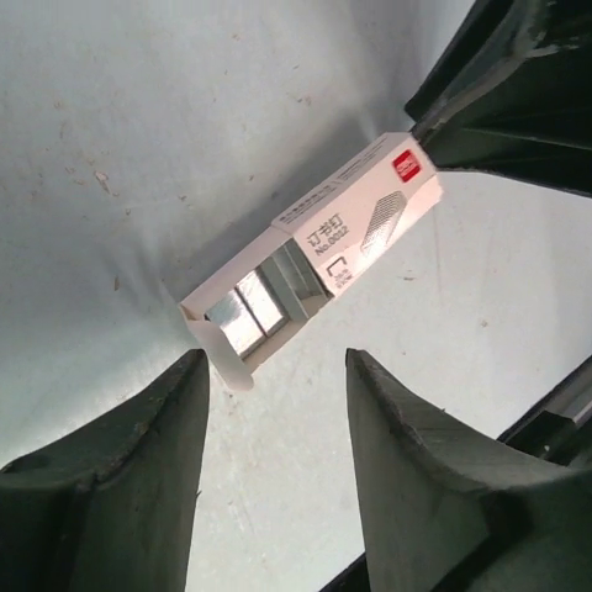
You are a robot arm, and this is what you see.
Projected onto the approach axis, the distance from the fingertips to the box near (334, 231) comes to 4.2 cm.
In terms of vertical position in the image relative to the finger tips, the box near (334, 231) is further up.
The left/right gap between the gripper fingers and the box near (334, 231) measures 1.9 cm to the right.
